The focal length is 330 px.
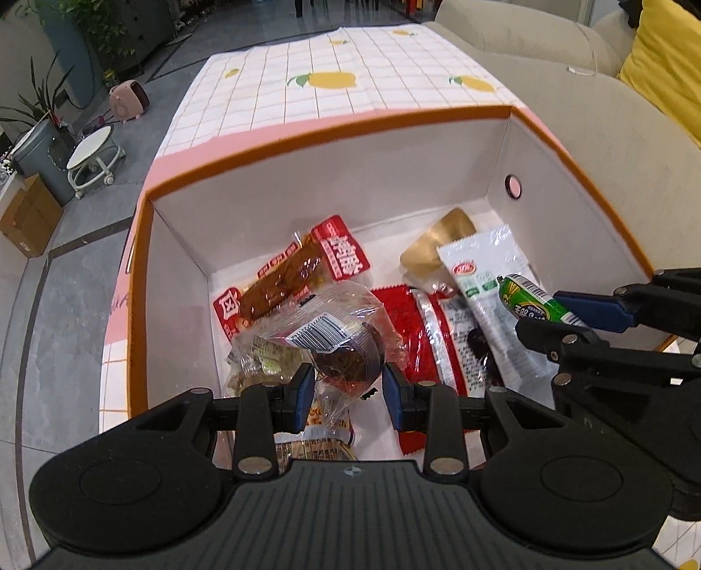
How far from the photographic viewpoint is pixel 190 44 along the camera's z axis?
81.55 inches

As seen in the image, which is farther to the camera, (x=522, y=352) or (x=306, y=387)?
(x=522, y=352)

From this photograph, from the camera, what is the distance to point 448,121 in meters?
0.217

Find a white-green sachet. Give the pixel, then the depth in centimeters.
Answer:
(486, 280), 21.1 centimeters

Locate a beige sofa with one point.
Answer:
[622, 131]

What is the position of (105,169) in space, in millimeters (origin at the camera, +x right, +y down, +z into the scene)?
(-1022, -515, 998)

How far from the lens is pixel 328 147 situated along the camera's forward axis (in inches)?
8.32

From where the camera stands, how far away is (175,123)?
0.453 meters

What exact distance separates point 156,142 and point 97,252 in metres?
0.606

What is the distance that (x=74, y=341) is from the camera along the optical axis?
709 mm

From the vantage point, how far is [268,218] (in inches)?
9.93

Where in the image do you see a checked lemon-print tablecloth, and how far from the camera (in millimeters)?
(333, 87), 452 millimeters

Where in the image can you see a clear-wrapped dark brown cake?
(346, 347)

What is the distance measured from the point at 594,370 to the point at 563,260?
0.165 meters

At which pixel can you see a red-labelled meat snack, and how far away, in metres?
(285, 280), 0.243 metres

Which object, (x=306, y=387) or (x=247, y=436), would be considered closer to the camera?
(x=247, y=436)

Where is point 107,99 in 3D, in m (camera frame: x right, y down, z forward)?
(-1.853, -1.470, 1.615)

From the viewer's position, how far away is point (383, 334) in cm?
14.7

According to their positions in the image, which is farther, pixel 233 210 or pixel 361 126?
pixel 233 210

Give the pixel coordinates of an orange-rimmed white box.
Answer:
[333,120]

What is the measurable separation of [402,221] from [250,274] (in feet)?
0.487

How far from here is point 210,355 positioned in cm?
23.9

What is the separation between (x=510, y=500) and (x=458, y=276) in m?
0.181
